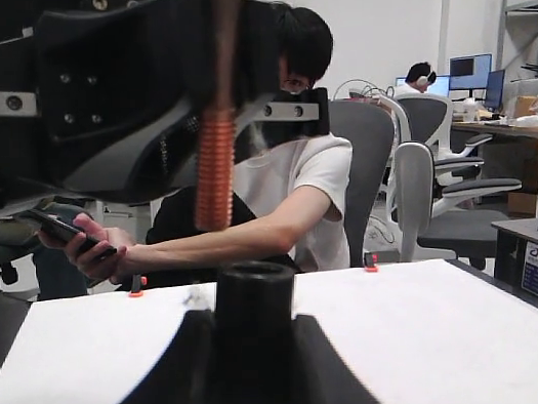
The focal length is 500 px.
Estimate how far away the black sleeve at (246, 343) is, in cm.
10.5
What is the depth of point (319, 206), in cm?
85.4
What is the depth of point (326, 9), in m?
4.243
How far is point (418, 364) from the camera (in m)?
0.479
